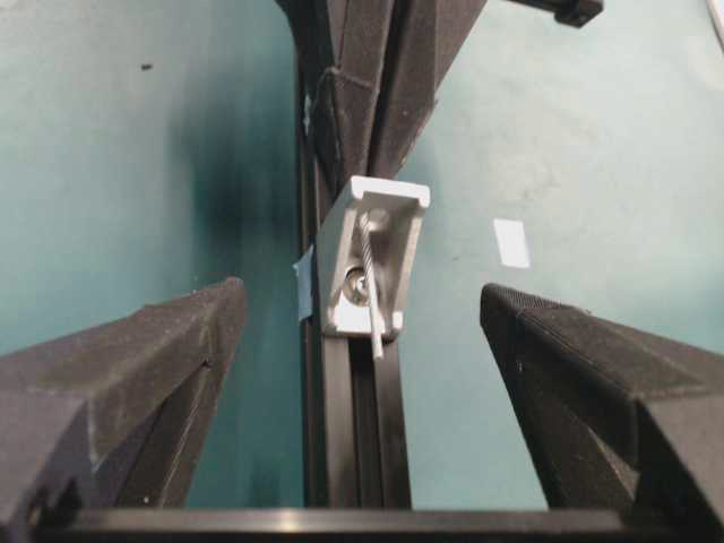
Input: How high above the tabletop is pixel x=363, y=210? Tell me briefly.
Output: Relative to the tabletop, the height of pixel x=363, y=210 is 54 mm.
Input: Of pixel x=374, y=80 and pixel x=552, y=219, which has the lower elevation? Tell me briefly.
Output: Of pixel x=374, y=80 and pixel x=552, y=219, pixel x=552, y=219 is lower.
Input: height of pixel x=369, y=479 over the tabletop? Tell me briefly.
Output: Measured up from the tabletop, pixel x=369, y=479 is at 33 mm.
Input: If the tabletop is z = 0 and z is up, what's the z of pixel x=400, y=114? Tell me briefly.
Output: Pixel x=400, y=114 is 65 mm above the tabletop.
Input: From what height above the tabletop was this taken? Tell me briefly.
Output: The lens's height over the tabletop is 188 mm.
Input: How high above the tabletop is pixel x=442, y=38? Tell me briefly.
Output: Relative to the tabletop, the height of pixel x=442, y=38 is 77 mm.
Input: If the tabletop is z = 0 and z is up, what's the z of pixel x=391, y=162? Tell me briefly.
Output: Pixel x=391, y=162 is 58 mm above the tabletop.
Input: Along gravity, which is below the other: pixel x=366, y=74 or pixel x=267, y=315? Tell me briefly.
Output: The one that's lower is pixel x=267, y=315.
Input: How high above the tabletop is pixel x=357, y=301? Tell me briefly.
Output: Measured up from the tabletop, pixel x=357, y=301 is at 39 mm.
